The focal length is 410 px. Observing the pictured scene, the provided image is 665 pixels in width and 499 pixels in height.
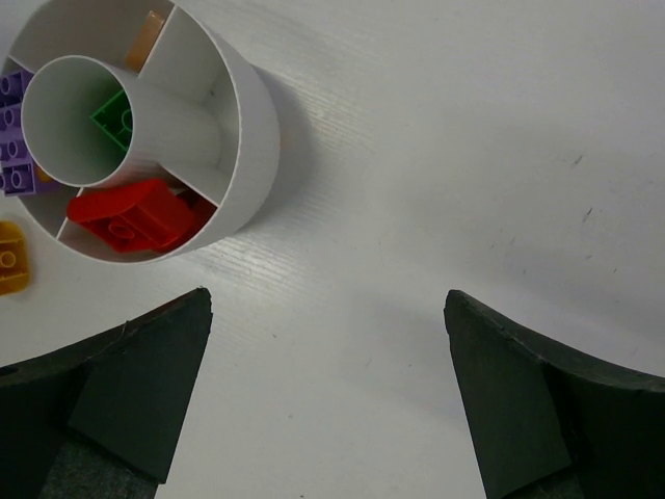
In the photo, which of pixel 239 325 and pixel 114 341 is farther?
pixel 239 325

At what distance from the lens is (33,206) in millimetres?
234

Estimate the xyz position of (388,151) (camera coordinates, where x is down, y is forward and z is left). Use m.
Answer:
(-0.068, 0.288, -0.033)

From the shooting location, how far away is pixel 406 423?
31.4cm

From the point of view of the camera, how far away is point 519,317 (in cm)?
29.0

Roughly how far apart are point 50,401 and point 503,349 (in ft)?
0.303

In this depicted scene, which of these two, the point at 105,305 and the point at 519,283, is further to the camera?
the point at 105,305

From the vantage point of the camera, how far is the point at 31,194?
234 millimetres

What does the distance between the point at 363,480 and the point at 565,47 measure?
0.349m

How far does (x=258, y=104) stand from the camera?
0.230 metres

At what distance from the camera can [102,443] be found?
0.084 m

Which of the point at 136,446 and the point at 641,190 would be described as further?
the point at 641,190

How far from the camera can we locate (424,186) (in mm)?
288

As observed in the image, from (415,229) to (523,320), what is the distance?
101mm

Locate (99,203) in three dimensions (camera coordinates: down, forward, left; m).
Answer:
(-0.022, 0.205, 0.123)

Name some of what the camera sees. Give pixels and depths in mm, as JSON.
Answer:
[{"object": "dish", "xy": [261, 136], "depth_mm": 233}]

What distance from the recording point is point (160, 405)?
0.111 metres

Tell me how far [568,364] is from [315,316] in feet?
0.803
